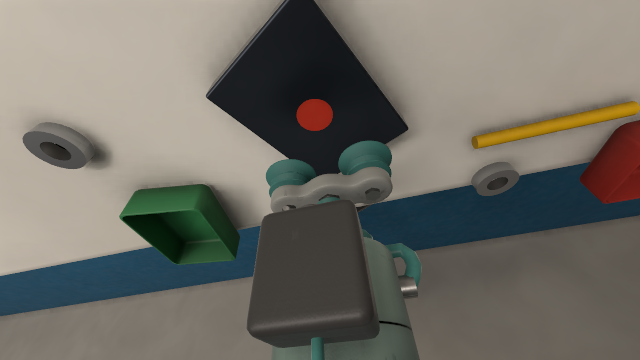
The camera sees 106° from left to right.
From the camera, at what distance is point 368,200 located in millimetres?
139

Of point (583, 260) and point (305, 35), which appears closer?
point (305, 35)

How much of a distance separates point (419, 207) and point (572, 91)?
146.0cm

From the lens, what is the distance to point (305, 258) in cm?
6.6

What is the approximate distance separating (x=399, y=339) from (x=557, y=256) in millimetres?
2379

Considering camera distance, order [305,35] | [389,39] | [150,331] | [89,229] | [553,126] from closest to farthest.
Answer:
1. [305,35]
2. [389,39]
3. [553,126]
4. [89,229]
5. [150,331]

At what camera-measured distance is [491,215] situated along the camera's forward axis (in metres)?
1.667

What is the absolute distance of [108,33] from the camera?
0.150 metres

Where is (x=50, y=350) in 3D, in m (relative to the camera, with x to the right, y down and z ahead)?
(-2.529, 1.600, 2.285)

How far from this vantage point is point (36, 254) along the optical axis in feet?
1.113

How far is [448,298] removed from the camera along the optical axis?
1723 millimetres

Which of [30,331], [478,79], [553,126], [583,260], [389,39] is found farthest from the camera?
[30,331]

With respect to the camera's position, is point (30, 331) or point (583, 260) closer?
point (583, 260)

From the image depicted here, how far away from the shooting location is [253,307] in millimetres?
61

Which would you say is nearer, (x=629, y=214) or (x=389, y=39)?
(x=389, y=39)

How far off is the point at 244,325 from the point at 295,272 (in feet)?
7.570

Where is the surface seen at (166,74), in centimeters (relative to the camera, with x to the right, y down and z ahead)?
(-10.7, -7.3, 16.9)

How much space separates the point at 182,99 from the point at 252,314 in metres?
0.177

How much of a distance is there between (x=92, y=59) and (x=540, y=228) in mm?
2494

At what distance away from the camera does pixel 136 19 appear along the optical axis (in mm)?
145

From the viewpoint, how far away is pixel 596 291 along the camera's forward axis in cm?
153.8

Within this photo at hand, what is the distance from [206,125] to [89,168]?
13.1cm

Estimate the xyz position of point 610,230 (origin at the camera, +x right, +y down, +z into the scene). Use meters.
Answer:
(2.071, 0.360, 1.736)
